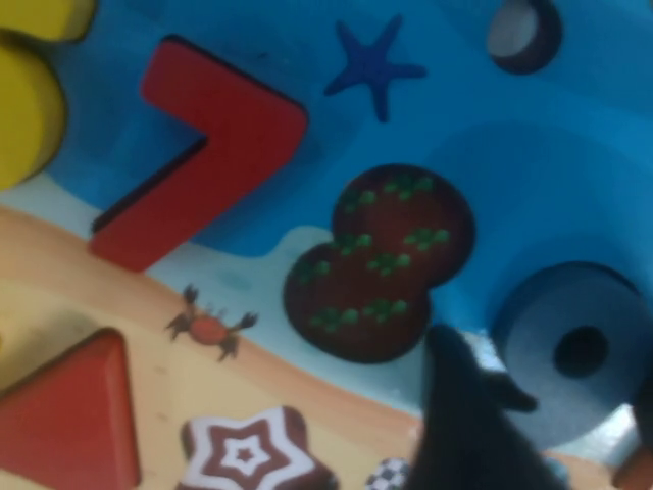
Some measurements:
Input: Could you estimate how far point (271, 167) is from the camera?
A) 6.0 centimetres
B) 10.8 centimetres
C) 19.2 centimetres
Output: B
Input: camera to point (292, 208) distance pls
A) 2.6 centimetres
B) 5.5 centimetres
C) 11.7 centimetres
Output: C
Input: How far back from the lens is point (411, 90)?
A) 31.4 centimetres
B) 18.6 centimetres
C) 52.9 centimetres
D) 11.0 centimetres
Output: D
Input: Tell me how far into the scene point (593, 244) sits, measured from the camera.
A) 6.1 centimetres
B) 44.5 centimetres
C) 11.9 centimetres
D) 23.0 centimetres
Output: C
